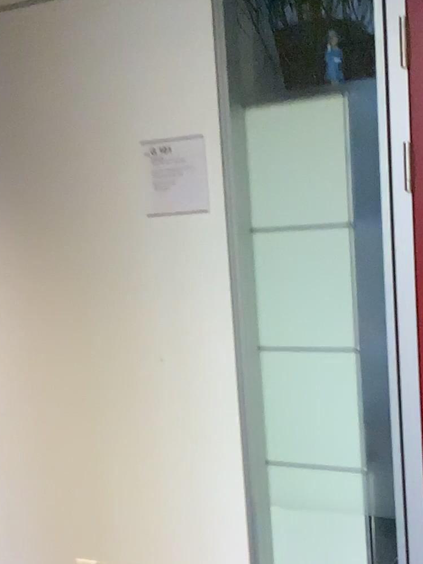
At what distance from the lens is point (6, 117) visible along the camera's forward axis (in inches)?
113

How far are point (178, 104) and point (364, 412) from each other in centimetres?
101

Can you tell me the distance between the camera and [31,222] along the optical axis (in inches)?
113

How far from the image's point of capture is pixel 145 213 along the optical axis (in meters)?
2.66

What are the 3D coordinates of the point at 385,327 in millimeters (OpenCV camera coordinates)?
(451, 119, 2325)

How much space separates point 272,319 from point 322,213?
35 cm

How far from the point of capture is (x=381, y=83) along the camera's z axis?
2304 millimetres

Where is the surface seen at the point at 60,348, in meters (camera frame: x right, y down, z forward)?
(-0.48, 0.21, 2.87)

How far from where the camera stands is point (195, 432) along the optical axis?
2.65 metres

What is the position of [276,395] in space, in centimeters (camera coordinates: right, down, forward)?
(19, 33, 264)

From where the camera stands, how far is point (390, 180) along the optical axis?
228cm

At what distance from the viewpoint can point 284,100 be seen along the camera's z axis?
263 cm

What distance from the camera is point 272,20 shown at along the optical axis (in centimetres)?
274

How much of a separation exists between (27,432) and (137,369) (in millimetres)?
514

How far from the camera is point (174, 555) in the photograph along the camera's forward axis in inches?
108
